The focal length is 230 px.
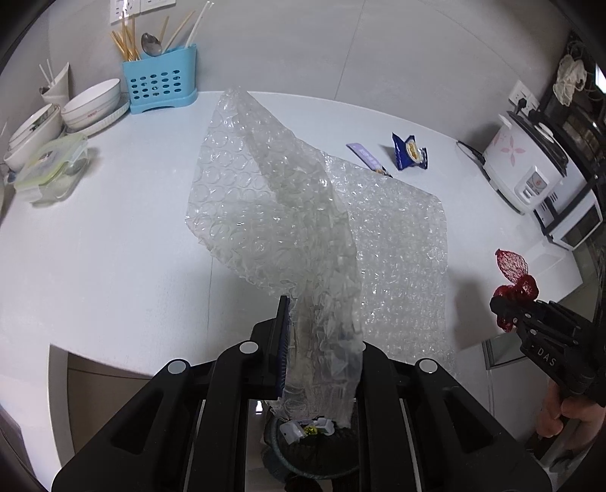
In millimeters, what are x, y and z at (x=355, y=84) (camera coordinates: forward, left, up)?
(437, -129, 386)

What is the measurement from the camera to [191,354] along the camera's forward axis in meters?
0.170

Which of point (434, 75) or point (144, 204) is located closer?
point (144, 204)

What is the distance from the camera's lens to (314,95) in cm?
46.3

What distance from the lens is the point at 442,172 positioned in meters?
0.406

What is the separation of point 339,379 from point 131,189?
32.4 centimetres

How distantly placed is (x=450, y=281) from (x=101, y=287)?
0.415 m

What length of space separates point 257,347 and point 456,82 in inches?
27.78

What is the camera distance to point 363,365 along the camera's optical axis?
6.9 cm

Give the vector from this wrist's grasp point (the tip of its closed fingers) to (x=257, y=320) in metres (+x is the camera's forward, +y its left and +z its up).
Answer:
(0.067, 0.038, -0.029)

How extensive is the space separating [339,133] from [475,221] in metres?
0.307

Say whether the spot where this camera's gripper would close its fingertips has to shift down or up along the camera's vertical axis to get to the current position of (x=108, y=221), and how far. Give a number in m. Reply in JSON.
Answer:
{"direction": "up", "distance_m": 0.070}

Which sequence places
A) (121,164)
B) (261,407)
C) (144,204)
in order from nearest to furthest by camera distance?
(261,407), (144,204), (121,164)

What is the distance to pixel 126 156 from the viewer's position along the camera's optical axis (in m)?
0.278

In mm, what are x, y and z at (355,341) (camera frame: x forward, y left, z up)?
(73, -18, -31)

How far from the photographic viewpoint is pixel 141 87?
11.99 inches

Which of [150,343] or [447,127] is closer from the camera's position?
[150,343]

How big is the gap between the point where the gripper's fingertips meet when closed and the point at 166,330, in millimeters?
134

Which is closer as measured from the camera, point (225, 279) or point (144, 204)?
point (225, 279)

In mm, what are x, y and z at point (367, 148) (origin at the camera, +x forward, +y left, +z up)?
(380, -120, 181)

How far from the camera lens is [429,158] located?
423 mm

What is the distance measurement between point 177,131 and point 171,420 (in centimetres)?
41.8

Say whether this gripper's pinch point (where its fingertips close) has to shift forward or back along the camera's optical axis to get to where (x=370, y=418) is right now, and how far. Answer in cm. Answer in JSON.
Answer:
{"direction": "back", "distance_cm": 8.3}

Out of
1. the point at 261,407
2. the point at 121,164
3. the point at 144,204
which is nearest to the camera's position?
the point at 261,407

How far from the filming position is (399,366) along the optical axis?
72 millimetres

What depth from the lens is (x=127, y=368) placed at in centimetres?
14.7
